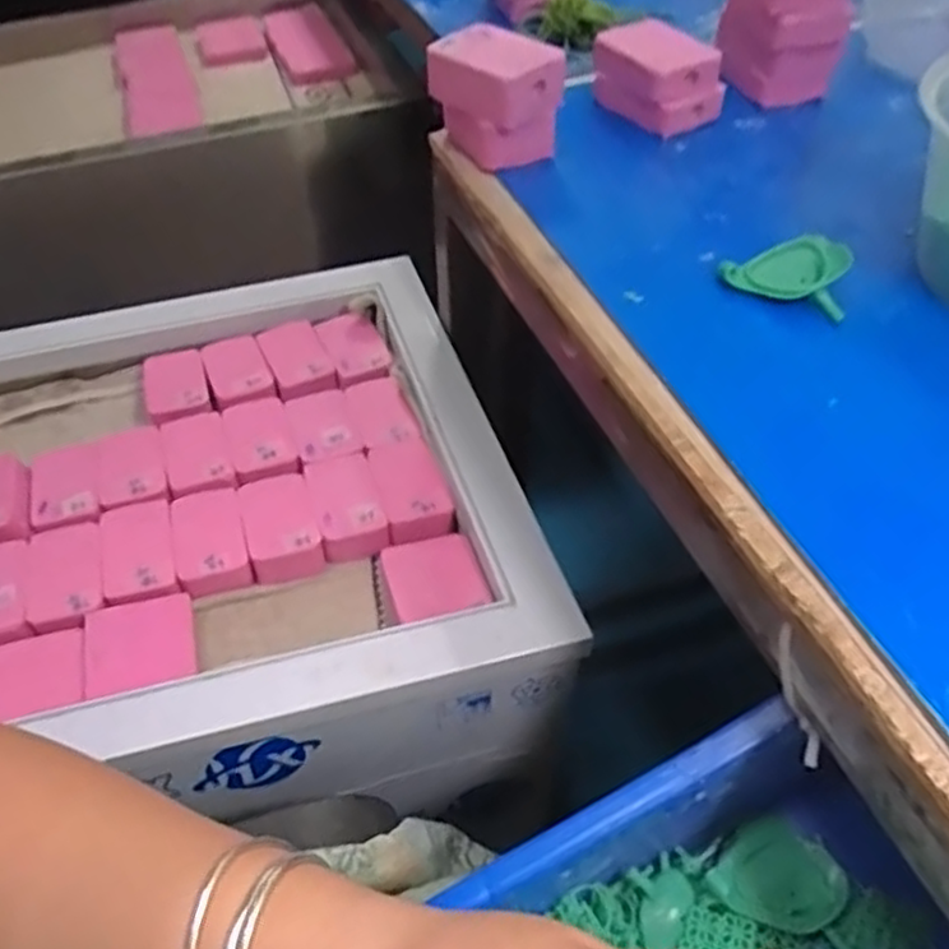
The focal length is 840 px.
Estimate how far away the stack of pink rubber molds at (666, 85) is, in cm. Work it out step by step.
Opposite edges: (592, 84), (725, 85)
Real span: about 8.1 cm
Span in pixels = sqrt((725 - 592)^2 + (85 - 84)^2) = 133 px
Distance from the camera = focal length * real span / span in pixels = 840 * 8.1 / 133 = 51.2 cm
